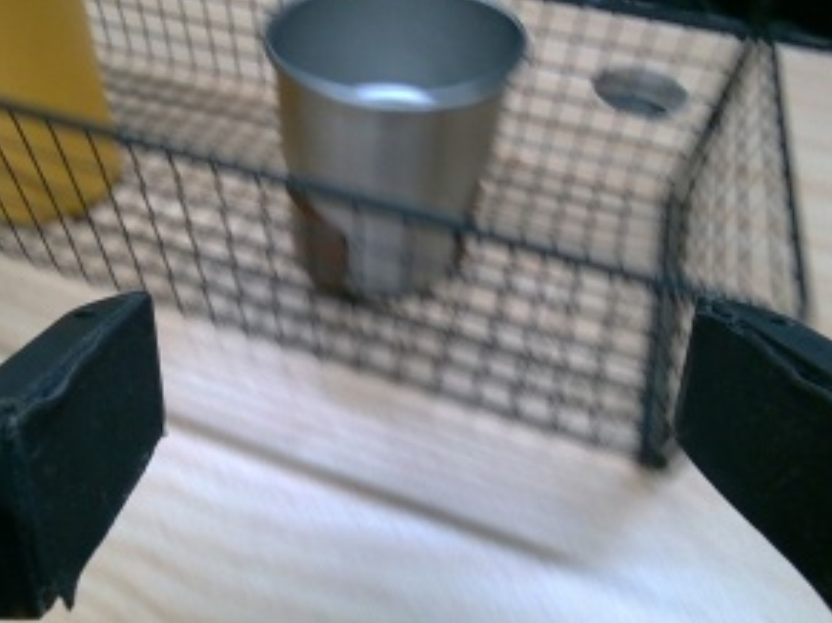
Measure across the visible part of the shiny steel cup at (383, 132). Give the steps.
True size ~ 6.4 cm
Endpoints: (284, 132), (493, 132)
Size in the image = 493 - 284 = 209 px
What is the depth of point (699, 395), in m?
0.085
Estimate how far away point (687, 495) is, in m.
0.183
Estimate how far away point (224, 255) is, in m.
0.241
